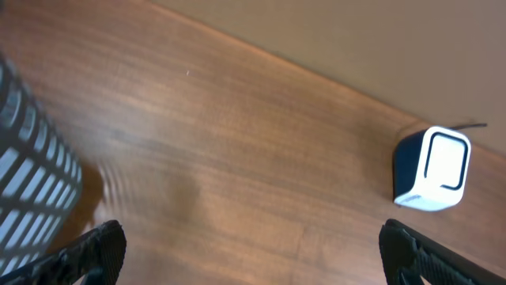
Q1. How much reach is still needed along the approach axis to get level with the grey basket seen at [41, 185]?
A) 10.4 centimetres
B) 17.5 centimetres
C) 6.2 centimetres
A1. A)

Q2. How much do the fingers need to go left or right to get in line with the grey basket seen at [41, 185]?
A) 17.7 centimetres to the right
B) 17.7 centimetres to the left
A2. B)

